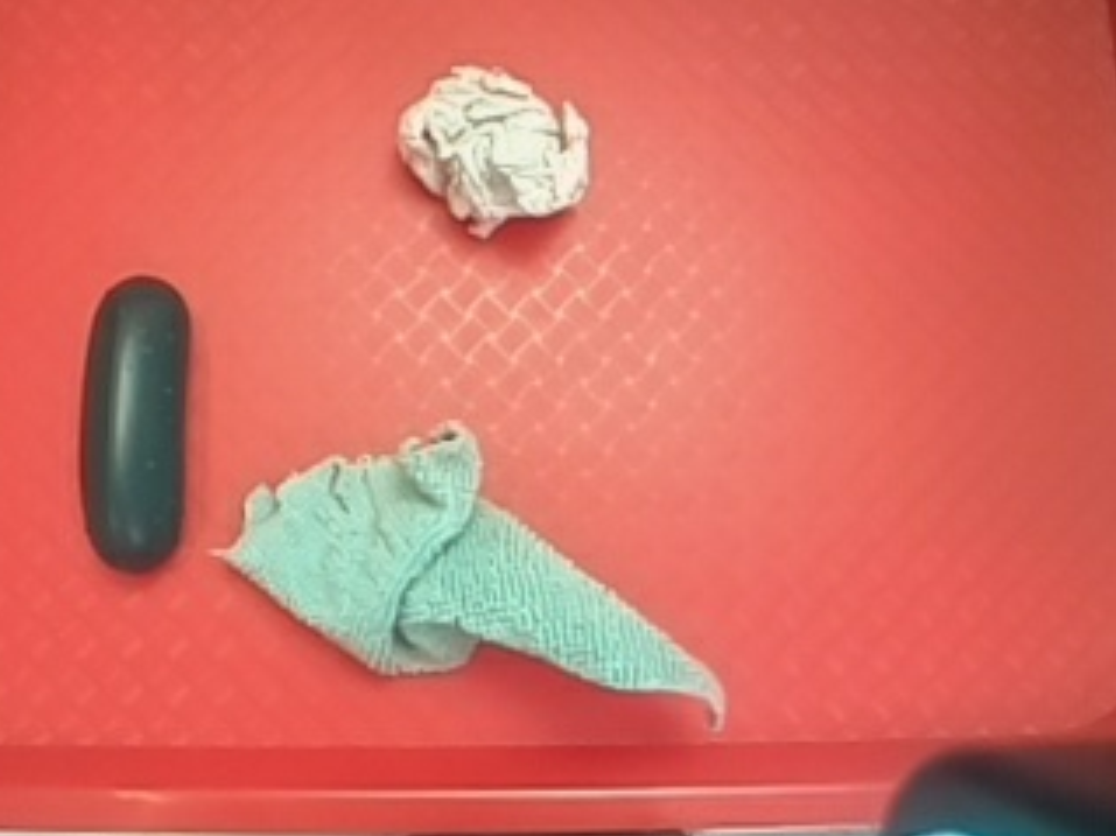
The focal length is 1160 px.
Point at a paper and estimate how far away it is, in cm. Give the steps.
Pixel: (495, 148)
Edge pixels: (434, 83), (563, 211)
Apparent span = √((563 − 434)² + (211 − 83)²) = 182 px
Real span ≈ 4.7 cm
Depth = focal length × real span ÷ apparent span = 1160 × 4.7 ÷ 182 = 30.0 cm
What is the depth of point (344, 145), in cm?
30.1
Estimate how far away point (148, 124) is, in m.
0.300
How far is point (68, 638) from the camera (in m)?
0.286
